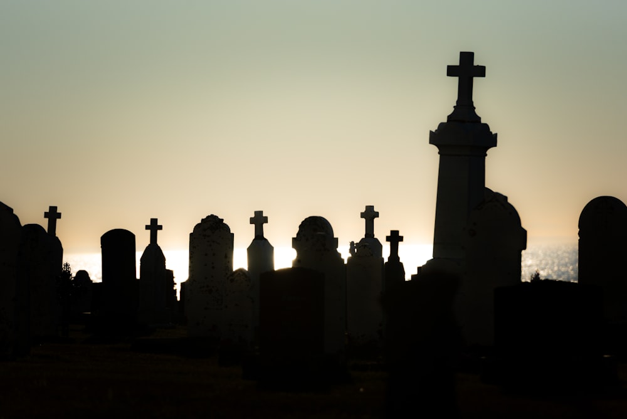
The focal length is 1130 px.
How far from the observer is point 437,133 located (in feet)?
79.7

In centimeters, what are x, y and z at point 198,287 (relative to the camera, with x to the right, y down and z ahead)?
(-236, 160, 2320)

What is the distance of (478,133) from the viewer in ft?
79.6

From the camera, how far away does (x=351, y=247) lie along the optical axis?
32625 mm

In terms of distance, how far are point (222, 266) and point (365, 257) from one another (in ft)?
9.70

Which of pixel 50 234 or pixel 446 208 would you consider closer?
pixel 446 208

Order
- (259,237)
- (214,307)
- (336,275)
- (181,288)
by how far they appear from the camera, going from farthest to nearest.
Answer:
(181,288), (259,237), (214,307), (336,275)

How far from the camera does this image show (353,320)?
22781mm

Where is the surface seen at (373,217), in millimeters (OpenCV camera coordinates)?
(1622, 229, 30641)

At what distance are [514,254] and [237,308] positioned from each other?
533 centimetres

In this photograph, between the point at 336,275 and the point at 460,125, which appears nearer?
the point at 336,275

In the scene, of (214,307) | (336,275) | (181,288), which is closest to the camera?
(336,275)

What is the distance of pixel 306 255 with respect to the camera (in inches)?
760

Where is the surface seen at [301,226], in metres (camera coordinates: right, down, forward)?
(-0.20, 0.29, 19.72)

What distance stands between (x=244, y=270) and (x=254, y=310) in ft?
8.63

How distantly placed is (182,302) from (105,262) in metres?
7.71

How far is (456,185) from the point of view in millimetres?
24297

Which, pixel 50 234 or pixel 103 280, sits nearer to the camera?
pixel 103 280

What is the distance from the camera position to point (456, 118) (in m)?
24.5

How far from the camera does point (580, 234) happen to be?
2141cm

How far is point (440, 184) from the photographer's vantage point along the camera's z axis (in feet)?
80.3

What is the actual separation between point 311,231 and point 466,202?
5681 mm

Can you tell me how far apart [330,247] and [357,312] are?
12.6 ft
